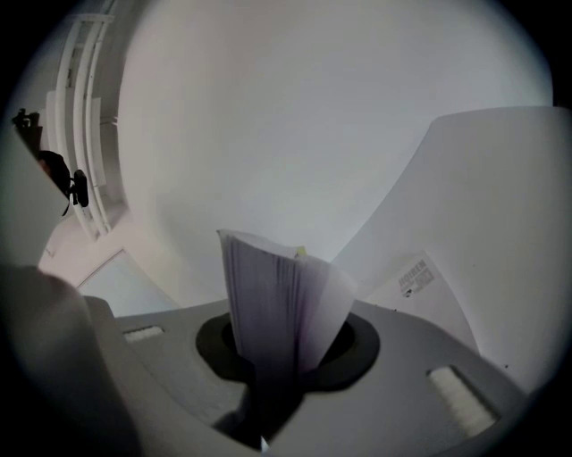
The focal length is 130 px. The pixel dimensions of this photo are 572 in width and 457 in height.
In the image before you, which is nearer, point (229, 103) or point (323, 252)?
point (229, 103)

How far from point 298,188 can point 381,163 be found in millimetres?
239

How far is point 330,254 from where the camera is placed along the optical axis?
49.3cm

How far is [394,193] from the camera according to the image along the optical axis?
306 mm

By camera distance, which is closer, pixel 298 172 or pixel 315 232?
pixel 298 172

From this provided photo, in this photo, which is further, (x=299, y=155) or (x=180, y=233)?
(x=180, y=233)

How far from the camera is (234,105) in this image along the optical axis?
12.15 inches

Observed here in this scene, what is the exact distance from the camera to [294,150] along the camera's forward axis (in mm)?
341

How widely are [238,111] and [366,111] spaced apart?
350mm

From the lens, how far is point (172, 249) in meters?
0.844

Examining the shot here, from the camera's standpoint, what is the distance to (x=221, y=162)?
0.421 metres

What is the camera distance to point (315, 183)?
0.374 meters

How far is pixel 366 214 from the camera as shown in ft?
1.227

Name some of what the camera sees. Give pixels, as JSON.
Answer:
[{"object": "fanned pages", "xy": [273, 299]}]

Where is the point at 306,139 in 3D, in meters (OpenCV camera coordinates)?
(0.048, -0.224, 0.319)

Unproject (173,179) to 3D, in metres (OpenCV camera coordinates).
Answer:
(-0.555, -0.220, 0.527)

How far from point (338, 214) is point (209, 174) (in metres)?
0.487

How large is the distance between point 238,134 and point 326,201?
340 millimetres
